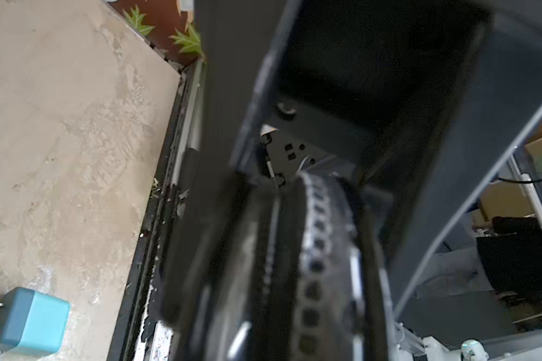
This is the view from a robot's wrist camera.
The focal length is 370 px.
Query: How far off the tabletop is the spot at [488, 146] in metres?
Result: 0.344 meters
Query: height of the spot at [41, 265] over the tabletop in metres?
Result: 0.000 meters
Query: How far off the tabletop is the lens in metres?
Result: 0.344 meters
